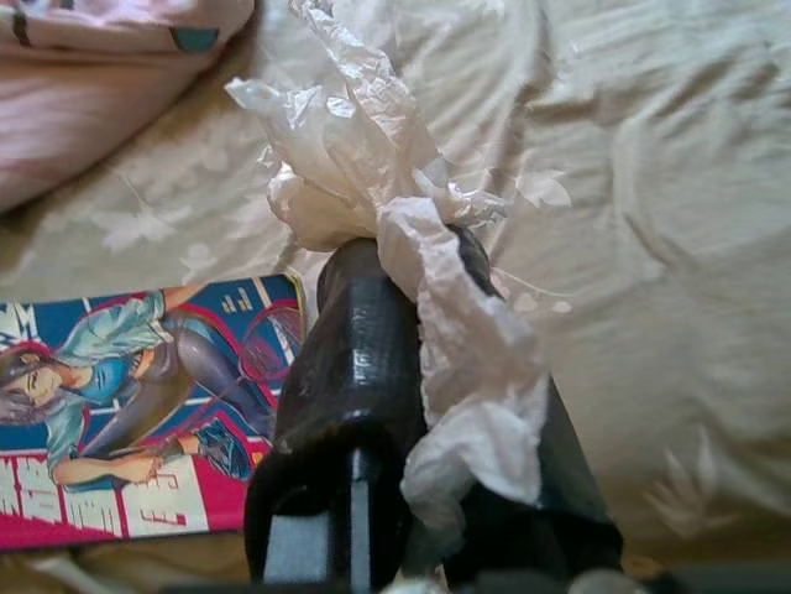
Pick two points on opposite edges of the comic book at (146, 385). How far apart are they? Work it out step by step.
Physical size ≈ 15.1 cm
Endpoints: (138, 292), (161, 535)
Apparent size = sqrt((161 - 138)^2 + (535 - 292)^2) = 244 px
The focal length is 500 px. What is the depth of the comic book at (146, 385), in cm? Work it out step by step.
Distance = focal length * physical size / apparent size = 500 * 15.1 / 244 = 30.9 cm
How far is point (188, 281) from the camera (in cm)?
34.1
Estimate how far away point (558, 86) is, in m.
0.38
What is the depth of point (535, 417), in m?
0.07
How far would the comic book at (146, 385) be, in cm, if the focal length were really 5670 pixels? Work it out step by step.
Distance = focal length * physical size / apparent size = 5670 * 15.1 / 244 = 350.9 cm
